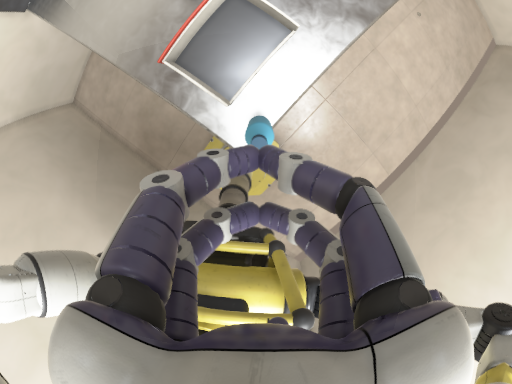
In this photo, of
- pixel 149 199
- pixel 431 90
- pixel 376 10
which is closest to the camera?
pixel 149 199

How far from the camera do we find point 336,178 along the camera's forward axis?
4.71 inches

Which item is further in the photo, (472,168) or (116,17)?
(472,168)

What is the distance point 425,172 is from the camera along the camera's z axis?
4.213ft

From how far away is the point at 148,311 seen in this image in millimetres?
49

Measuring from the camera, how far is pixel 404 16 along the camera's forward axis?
0.849 meters

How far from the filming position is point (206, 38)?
43.2 cm

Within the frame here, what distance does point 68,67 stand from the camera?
0.888m

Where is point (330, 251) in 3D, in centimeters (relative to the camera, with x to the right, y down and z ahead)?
(5.6, 4.5, 14.2)

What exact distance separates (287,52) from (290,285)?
59.1cm

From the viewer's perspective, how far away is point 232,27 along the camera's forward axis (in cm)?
41.7

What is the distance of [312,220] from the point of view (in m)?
0.178

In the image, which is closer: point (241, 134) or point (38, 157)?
point (241, 134)

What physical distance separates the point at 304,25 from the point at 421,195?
1507mm

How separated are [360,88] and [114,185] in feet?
6.029

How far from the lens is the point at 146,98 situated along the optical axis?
49.99 inches

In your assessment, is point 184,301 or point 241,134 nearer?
point 184,301

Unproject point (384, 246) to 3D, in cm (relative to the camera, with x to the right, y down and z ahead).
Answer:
(4.8, 2.1, 6.4)

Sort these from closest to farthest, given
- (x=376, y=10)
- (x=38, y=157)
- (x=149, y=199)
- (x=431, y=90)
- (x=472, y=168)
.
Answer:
(x=149, y=199)
(x=376, y=10)
(x=38, y=157)
(x=472, y=168)
(x=431, y=90)

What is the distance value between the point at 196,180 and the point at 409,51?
187.7 centimetres

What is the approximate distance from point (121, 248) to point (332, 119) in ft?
4.969

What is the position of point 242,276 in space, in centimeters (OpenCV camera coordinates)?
(-3.4, 21.5, 48.7)

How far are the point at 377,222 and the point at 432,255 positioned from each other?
1.435m
